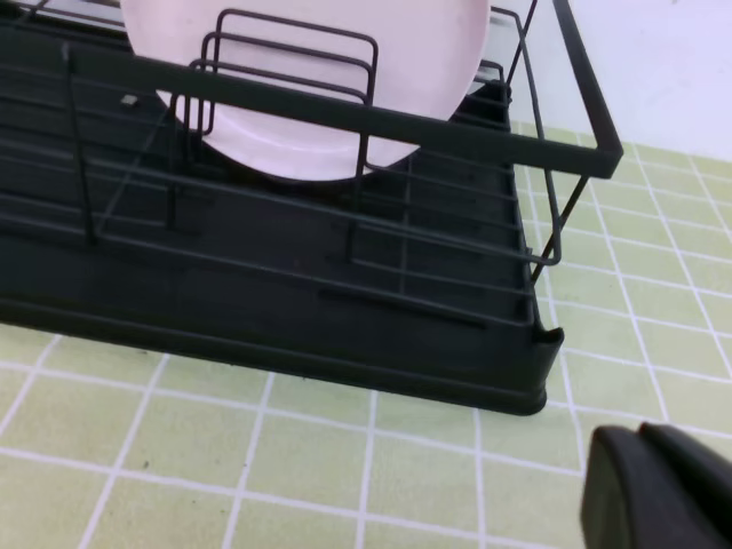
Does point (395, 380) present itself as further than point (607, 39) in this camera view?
No

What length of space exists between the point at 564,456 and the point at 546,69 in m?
0.340

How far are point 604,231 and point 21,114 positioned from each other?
0.366m

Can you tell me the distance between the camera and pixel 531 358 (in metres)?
0.328

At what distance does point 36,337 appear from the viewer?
0.997ft

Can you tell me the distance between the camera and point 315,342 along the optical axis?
318 millimetres

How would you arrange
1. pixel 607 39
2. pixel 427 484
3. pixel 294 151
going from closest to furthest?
pixel 427 484
pixel 294 151
pixel 607 39

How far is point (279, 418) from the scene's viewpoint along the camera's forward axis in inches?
11.62

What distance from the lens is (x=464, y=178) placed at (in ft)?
1.434

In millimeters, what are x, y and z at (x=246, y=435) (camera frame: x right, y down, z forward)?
(-44, 58, 286)

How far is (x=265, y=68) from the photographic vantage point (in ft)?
1.244

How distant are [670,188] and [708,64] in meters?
0.096

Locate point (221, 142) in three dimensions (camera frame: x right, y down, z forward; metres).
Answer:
(-0.077, -0.088, 0.403)

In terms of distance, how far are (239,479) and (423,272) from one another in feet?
0.485

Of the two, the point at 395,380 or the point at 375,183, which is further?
the point at 375,183

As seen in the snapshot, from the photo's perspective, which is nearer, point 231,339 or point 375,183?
point 231,339

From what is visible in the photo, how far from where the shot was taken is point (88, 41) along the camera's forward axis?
48.6cm

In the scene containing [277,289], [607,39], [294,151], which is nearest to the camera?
[277,289]

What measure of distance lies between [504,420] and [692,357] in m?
0.132

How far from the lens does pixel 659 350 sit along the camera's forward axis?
380 mm

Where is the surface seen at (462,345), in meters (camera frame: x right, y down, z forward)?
(0.051, 0.024, 0.330)

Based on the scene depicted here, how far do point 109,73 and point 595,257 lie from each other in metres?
0.305

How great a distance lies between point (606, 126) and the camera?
28.5cm
